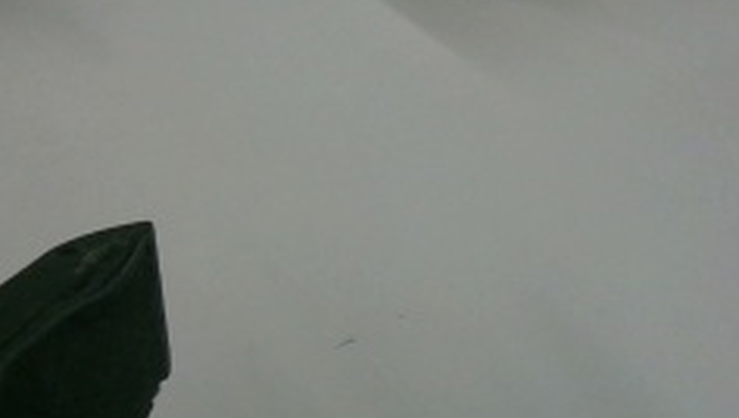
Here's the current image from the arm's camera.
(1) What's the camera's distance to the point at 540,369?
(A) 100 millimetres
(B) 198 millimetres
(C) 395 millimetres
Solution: B
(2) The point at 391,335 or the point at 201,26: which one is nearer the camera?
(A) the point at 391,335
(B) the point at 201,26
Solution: A
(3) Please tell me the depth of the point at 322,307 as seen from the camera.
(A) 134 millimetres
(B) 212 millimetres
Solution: B
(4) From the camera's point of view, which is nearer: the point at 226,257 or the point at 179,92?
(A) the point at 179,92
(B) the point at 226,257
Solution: B
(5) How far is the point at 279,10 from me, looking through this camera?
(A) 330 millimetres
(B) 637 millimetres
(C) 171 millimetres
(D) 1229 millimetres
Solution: A
